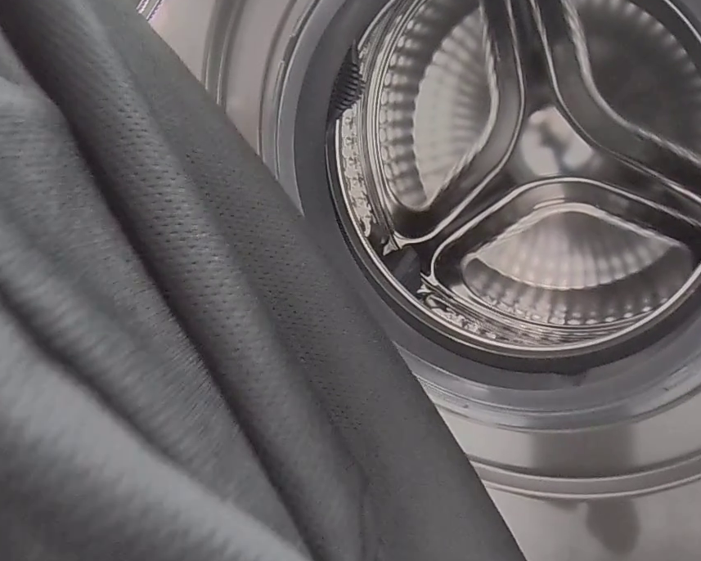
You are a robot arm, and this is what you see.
> From where the camera sits, does pixel (592, 68) lie nearer than pixel (226, 82)? Return a boolean.
False
> From where the camera sits, does pixel (329, 154) lie nearer than pixel (648, 331)? Return a boolean.
False
> From where the camera sits, does pixel (587, 123) lie nearer than pixel (628, 372)? Return a boolean.
False
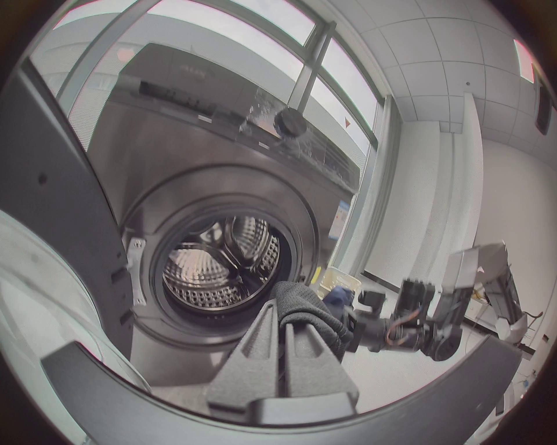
> From where the camera sits, does pixel (205, 243) lie nearer than pixel (160, 130)? Return a boolean.
False
> From where the camera sits, does pixel (393, 127) lie nearer than pixel (229, 173)? Return a boolean.
False
> From where the camera sits, does pixel (250, 190) lie nearer than pixel (338, 189)? Return a boolean.
True
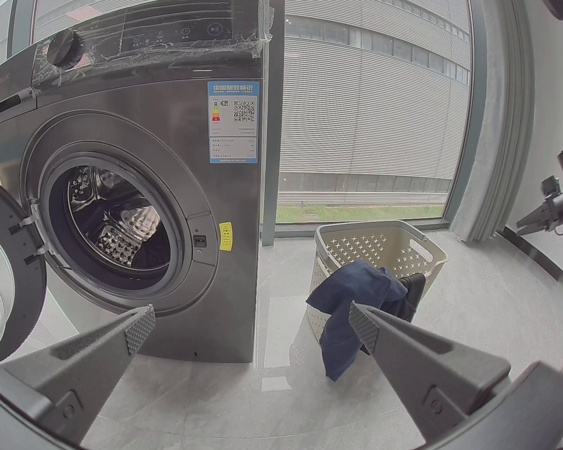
> From where the camera sits, does pixel (339, 330) lie nearer than pixel (175, 51)? Return a boolean.
False
> From where the camera sits, does pixel (337, 136) lie nearer than pixel (161, 301)? Return a boolean.
False
> From where the camera sits, does pixel (320, 384) lie nearer than pixel (332, 154)? Return a boolean.
True
